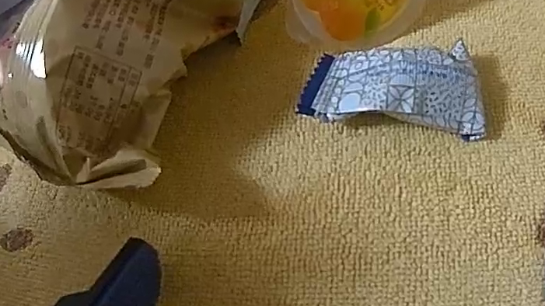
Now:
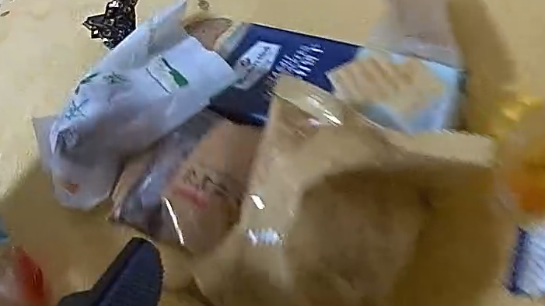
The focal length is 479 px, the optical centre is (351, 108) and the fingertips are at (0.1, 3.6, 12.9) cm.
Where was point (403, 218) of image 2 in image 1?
[175, 26]
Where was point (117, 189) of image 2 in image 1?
out of view
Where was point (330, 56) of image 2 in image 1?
out of view
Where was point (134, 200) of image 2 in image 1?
out of view
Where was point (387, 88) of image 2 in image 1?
out of view
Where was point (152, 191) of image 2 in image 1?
out of view
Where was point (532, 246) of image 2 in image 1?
[336, 69]
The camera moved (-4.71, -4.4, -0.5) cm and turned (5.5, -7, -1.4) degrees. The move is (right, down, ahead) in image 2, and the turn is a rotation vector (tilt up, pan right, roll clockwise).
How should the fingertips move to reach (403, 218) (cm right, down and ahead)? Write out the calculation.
In image 1: (175, 26)
Lens distortion: significant, but it mostly cancels in the depth
With the camera's turn undone = (175, 26) rotated by (-5.5, 7, 1.4) degrees = (242, 71)
Shift in x = 242 − 403 = -161 px
Pixels from centre = 242 − 351 = -109 px
Depth = (focal length × move right − pixels from centre × move ahead) / shift = (479 × (-4.71) − (-109) × (-0.5)) / (-161) = (-2256.09 − 54.5) / (-161) = -2310.59 / (-161) = 14.4 cm
Right of the camera = (x − centre x) × depth / focal length = (403 − 351) × 14.4 / 479 = 1.6 cm
Down from the camera = (y − centre y) × depth / focal length = (218 − 108) × 14.4 / 479 = 3.3 cm
From the fingertips = (right, down, depth) − fingertips = (1.6, 3.3, 14.4) − (0.1, 3.6, 12.9) = (1.5, -0.3, 1.5) cm
Would closing now pinch that exact spot? maybe
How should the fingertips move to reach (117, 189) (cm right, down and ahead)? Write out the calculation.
In image 1: out of view, so can't triangulate
Estimated depth ≈ 18.7 cm
Right of the camera ≈ -10.1 cm
Down from the camera ≈ 3.5 cm
From the fingertips = (right, down, depth) − fingertips = (-10.1, 3.5, 18.7) − (0.1, 3.6, 12.9) = (-10.2, -0.1, 5.8) cm
Would closing now pinch that exact spot? no
